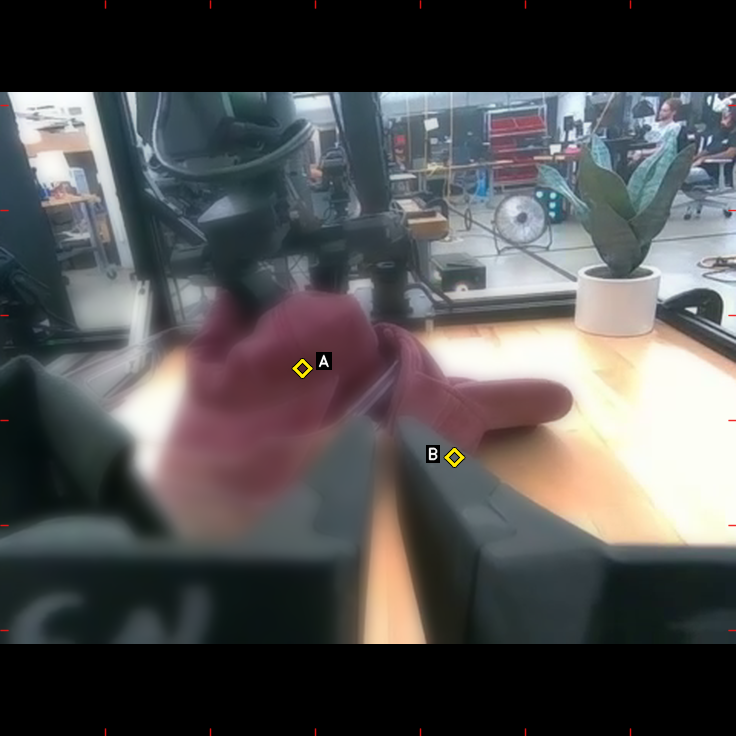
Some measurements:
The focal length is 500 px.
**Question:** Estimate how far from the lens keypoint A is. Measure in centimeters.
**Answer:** Around 34.2 centimeters.

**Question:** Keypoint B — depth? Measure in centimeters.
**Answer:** Around 8.6 centimeters.

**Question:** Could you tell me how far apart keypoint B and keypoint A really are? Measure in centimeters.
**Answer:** Around 26.3 centimeters.

